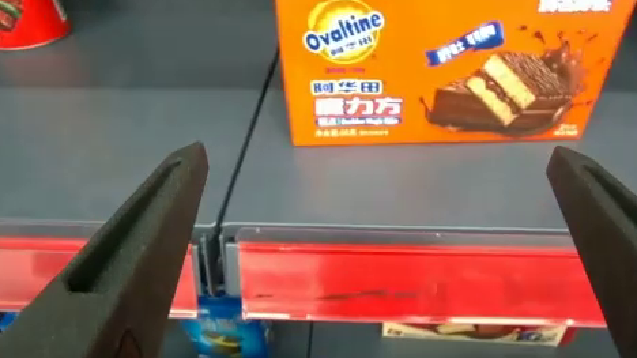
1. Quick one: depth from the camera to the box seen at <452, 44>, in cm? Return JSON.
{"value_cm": 22.6}
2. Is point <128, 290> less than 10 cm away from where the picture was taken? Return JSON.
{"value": true}
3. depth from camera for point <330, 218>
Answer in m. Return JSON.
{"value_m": 0.227}
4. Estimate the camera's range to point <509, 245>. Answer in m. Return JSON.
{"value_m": 0.212}
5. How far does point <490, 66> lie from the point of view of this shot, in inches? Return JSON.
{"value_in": 9.2}
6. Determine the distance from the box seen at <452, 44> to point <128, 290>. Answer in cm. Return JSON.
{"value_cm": 19.9}
